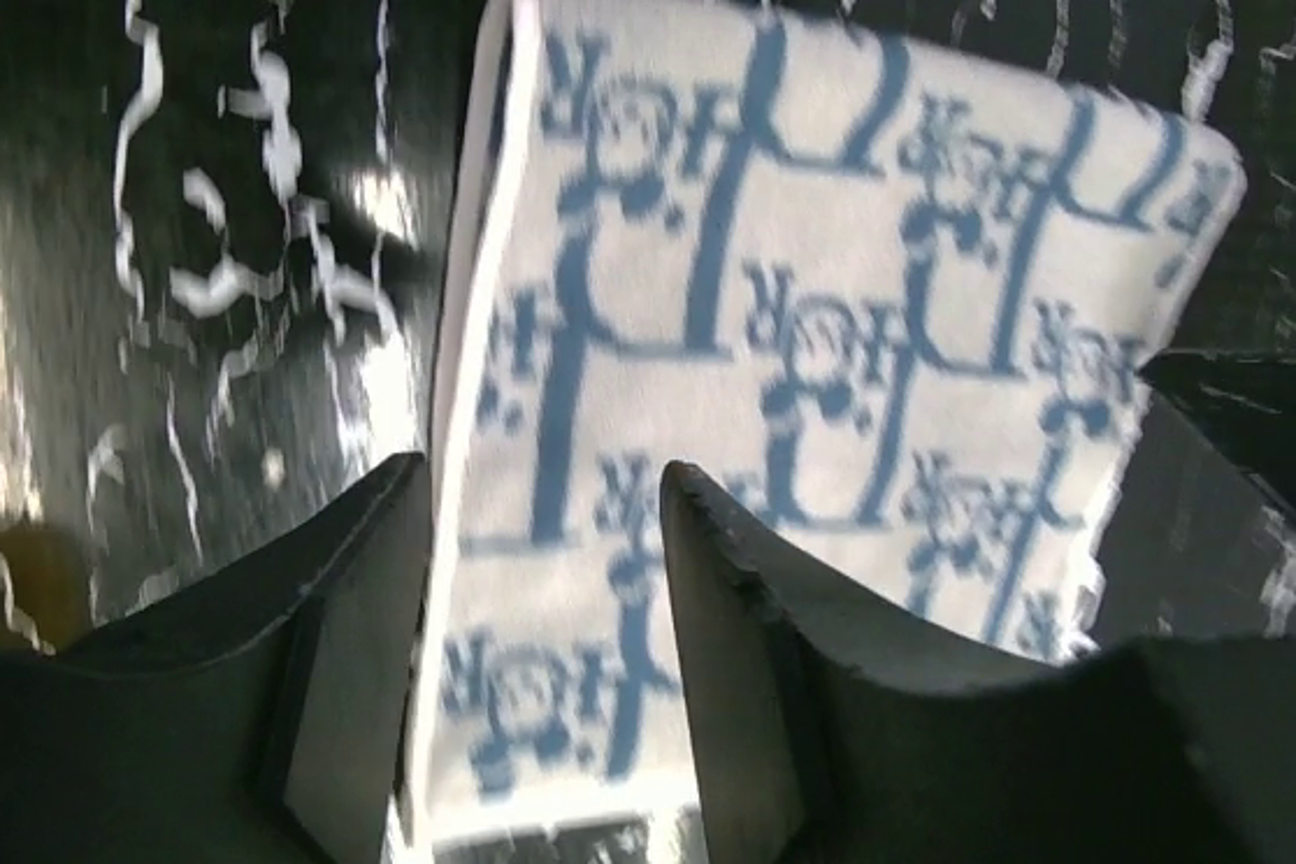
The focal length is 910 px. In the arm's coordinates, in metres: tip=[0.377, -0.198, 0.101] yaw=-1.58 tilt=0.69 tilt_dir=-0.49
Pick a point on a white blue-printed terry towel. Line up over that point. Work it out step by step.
White blue-printed terry towel: pixel (855, 270)
Where the gripper would land: (417, 356)
Offset right in the picture ~ 0.125 m
Offset up in the picture ~ 0.019 m
Picture right, in the arm's axes = (cos(yaw), sin(yaw)) = (cos(-1.58), sin(-1.58)) = (-0.009, -1.000)
Picture up, in the arm's axes = (-sin(yaw), cos(yaw)) = (1.000, -0.009)
Move = offset right * picture right + offset up * picture up = 0.125 * (-0.009, -1.000) + 0.019 * (1.000, -0.009) = (0.018, -0.125) m
Target = tip + move = (0.377, -0.198) + (0.018, -0.125) = (0.395, -0.323) m
Distance to move = sqrt(0.018**2 + (-0.125)**2) = 0.126 m
Lined up before the move (within 0.02 m)? 0.126 >= 0.02, so no
